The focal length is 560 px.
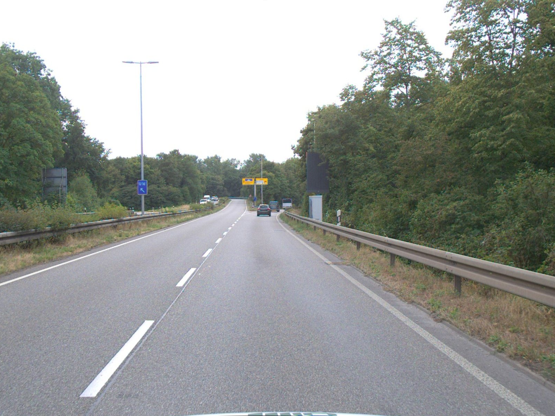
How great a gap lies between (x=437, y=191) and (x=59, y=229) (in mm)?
15293

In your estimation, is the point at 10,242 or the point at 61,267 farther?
the point at 10,242

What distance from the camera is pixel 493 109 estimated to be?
25139 mm

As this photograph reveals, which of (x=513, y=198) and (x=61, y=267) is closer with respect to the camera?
(x=61, y=267)

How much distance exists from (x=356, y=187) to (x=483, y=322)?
27.6m

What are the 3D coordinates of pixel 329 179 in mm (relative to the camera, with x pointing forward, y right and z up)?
(40869, 3746, 2014)

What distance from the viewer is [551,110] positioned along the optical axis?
30.7 m

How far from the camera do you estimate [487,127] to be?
24.3 m

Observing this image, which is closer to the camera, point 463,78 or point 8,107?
point 463,78

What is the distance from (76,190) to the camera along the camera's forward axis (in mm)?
68138

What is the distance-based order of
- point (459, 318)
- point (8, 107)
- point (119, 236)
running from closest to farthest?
point (459, 318) → point (119, 236) → point (8, 107)

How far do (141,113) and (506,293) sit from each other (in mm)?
31560

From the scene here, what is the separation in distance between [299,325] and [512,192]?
16.3 m

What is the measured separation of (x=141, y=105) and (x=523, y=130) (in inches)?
903

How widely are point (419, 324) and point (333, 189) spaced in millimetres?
40690

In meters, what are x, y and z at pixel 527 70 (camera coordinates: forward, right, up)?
(25.30, 11.16, 5.87)

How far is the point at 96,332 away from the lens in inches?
257

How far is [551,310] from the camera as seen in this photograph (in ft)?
23.0

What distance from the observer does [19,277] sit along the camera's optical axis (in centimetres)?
1110

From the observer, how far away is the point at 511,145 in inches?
965

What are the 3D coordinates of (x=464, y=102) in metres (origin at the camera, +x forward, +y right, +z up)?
(25.80, 8.52, 4.59)

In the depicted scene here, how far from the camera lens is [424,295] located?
8.93 metres

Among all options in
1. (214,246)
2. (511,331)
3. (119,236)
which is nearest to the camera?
(511,331)
